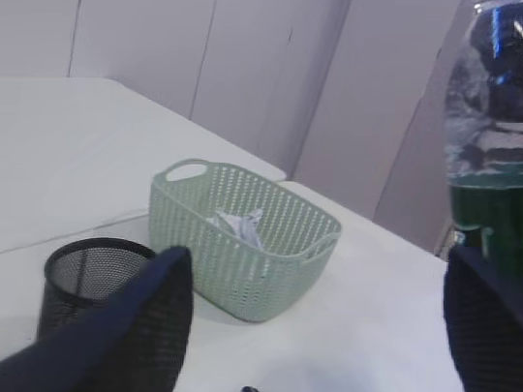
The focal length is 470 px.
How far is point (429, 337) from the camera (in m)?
0.559
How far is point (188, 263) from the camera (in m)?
0.118
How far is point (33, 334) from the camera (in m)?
0.405
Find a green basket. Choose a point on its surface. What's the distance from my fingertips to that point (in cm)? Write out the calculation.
Where the fingertips would meet: pixel (319, 278), depth ~ 12.0 cm
Green basket: pixel (253, 283), depth ~ 47.5 cm
Ahead = object depth - fingertip depth = 47.5 - 12.0 = 35.5 cm
Right of the fingertips ~ -5.9 cm
Down from the fingertips ~ 9.7 cm
Distance = sqrt(ahead**2 + right**2 + down**2) = sqrt(35.5**2 + (-5.9)**2 + 9.7**2) = 37.3 cm
